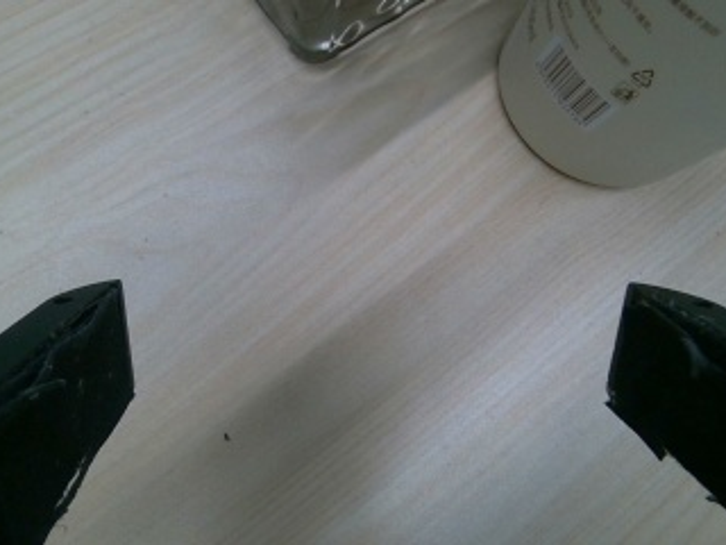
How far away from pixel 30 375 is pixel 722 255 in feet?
0.677

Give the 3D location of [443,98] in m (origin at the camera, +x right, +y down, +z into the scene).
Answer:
(0.028, -0.061, 0.176)

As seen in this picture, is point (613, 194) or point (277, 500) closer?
point (277, 500)

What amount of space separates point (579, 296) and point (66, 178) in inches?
6.75

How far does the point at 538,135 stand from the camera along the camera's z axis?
167mm

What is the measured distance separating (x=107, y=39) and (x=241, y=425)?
0.137 m

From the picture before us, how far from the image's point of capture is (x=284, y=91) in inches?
6.60

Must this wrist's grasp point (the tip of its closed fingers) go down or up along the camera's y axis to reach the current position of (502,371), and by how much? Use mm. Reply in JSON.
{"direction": "down", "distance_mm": 24}

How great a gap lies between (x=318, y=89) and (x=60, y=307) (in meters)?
0.123

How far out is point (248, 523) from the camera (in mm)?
138

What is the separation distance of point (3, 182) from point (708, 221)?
0.238 meters

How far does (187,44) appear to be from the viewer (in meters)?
0.166

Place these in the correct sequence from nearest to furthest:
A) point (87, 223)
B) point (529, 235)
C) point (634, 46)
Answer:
point (634, 46), point (87, 223), point (529, 235)

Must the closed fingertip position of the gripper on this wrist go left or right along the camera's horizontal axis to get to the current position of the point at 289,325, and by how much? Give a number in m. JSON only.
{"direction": "left", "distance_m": 0.024}

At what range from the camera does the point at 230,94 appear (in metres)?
0.164

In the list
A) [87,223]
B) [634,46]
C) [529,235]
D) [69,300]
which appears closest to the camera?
[69,300]

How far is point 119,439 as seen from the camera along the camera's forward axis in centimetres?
13.7

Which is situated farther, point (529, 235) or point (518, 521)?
point (529, 235)

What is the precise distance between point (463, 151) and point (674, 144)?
0.198 feet

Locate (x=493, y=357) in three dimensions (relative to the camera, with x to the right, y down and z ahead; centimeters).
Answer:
(4.1, 2.7, 16.0)

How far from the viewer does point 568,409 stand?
160 mm

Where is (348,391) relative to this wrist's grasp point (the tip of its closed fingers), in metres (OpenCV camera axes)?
(-0.005, 0.029, 0.036)

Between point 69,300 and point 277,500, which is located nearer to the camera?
point 69,300

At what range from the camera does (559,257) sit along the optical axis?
0.170 m

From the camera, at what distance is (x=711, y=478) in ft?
0.246

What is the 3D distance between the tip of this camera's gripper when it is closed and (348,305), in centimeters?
4.2

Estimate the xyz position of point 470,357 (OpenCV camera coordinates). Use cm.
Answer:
(3.4, 2.7, 15.8)
